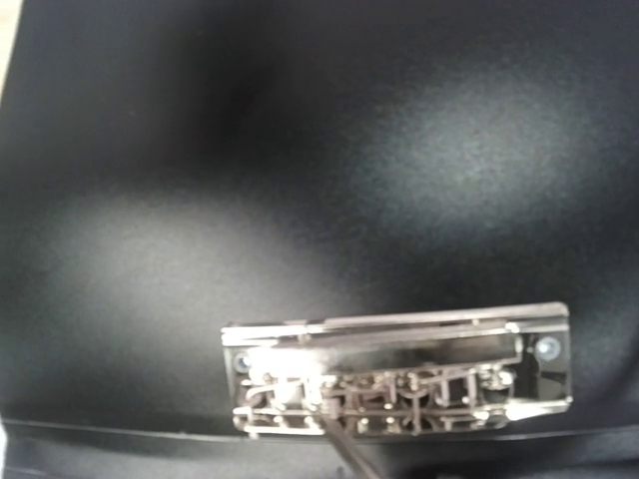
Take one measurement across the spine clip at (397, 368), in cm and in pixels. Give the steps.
Real size ≈ 3.3 cm
Edges: (394, 315), (402, 435)
Size in the image = √((402 − 394)² + (435 − 315)²) = 120 px
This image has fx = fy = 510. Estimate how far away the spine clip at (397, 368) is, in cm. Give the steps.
Depth = focal length × real size / size in the image = 510 × 3.3 / 120 = 14.0 cm
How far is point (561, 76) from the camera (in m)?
0.143
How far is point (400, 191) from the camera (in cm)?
15.0
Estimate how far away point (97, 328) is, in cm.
17.6
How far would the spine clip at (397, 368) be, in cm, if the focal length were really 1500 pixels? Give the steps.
Depth = focal length × real size / size in the image = 1500 × 3.3 / 120 = 41.2 cm
